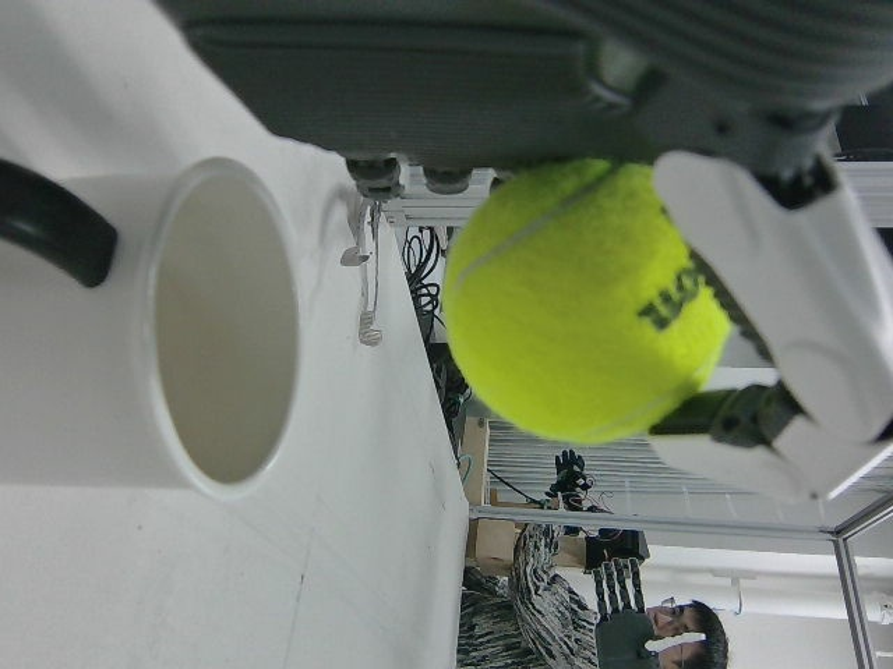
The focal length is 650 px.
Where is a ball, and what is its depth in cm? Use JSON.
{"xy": [586, 300], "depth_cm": 11.7}
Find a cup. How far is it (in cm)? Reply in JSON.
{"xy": [209, 349], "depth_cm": 23.4}
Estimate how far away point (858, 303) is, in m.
0.088
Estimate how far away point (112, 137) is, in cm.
26.5
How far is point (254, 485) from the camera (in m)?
0.197
